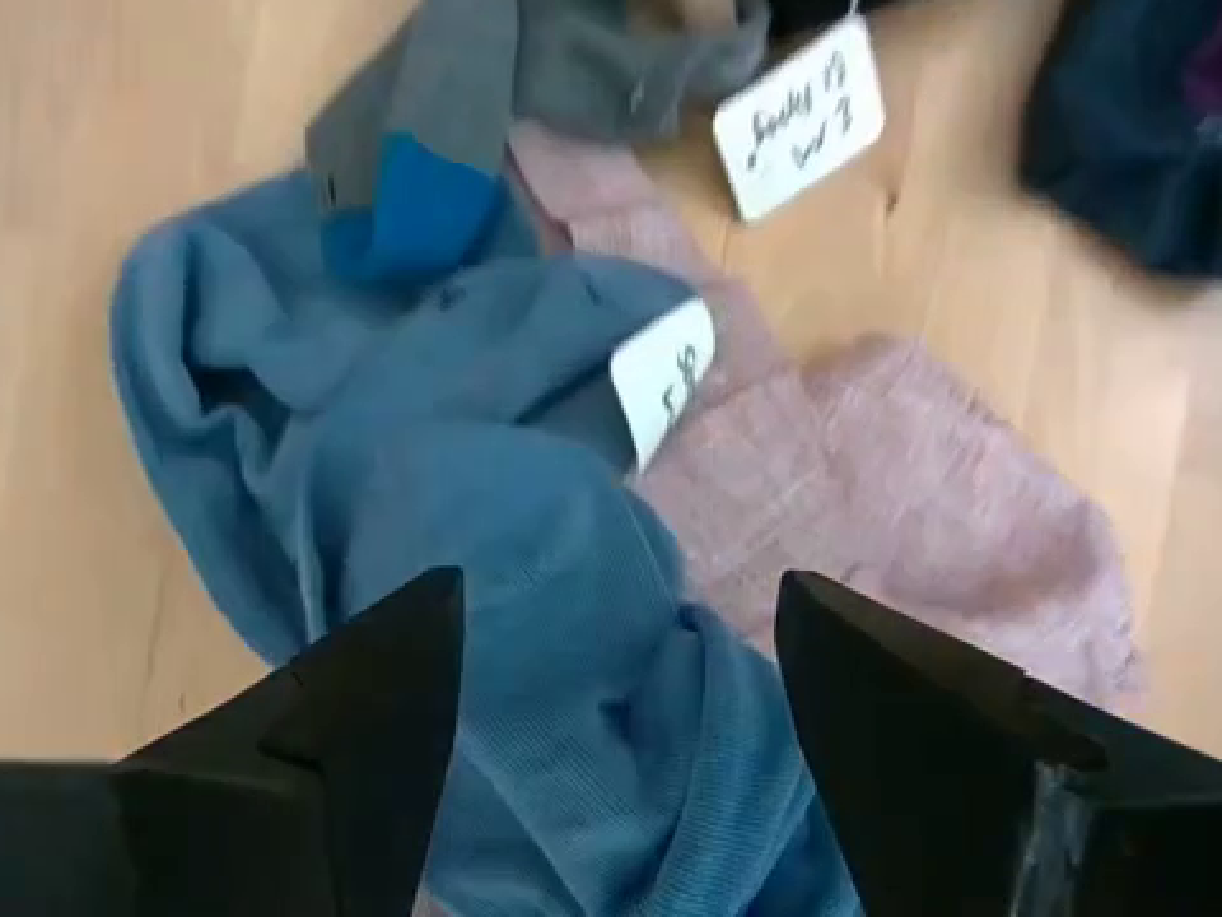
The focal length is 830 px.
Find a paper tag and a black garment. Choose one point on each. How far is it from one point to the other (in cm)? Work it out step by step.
Paper tag: at (800, 123), depth ≈ 22.9 cm
Black garment: at (1151, 174), depth ≈ 22.7 cm
Offset in the image plane ≈ 9.9 cm
Depth offset = 22.9 − 22.7 = 0.2 cm
Total distance = √(offset in the image plane² + depth offset²) = √(9.9² + 0.2²) = 9.9 cm
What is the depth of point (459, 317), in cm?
19.1
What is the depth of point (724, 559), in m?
0.182
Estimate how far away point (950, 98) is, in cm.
24.2
